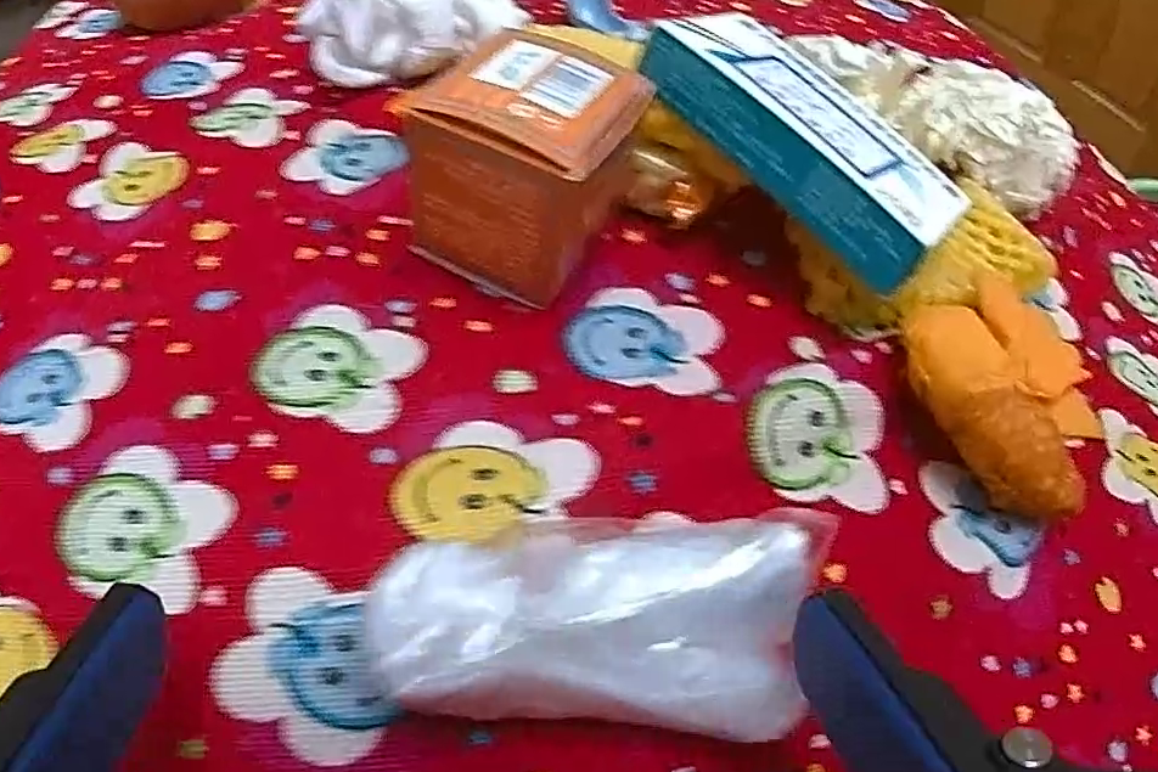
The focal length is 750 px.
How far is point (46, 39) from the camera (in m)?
0.307
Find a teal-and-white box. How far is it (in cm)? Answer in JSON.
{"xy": [830, 162], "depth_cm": 15.4}
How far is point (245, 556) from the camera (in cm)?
13.9
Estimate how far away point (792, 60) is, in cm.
18.6
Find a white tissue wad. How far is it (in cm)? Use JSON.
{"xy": [619, 623], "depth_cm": 10.8}
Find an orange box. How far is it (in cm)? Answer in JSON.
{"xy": [518, 140], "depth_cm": 15.1}
